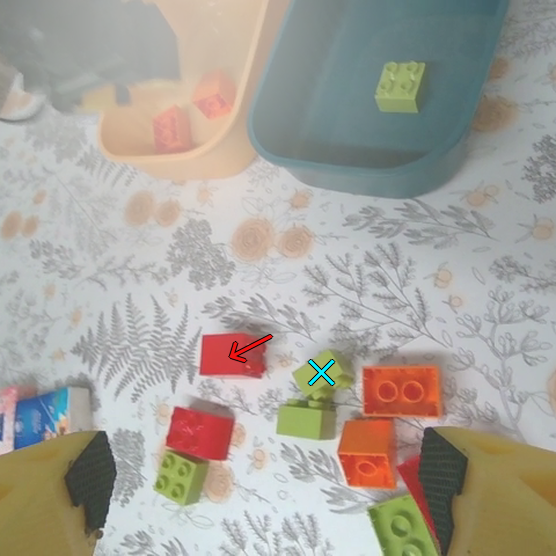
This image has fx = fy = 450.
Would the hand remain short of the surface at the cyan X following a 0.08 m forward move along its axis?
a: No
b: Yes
b
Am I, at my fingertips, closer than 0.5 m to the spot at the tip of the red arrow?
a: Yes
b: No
a
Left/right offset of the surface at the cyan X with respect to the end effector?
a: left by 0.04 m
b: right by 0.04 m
b
